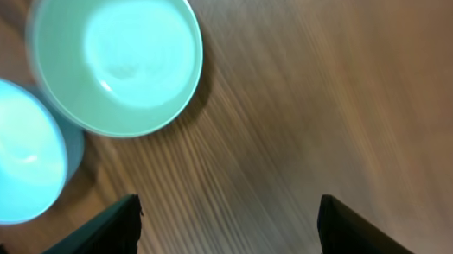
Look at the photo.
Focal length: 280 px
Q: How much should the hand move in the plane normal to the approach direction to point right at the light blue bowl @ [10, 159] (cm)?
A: Left 20.4 centimeters / down 8.3 centimeters
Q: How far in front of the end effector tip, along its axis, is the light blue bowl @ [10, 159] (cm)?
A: 13.9 centimeters
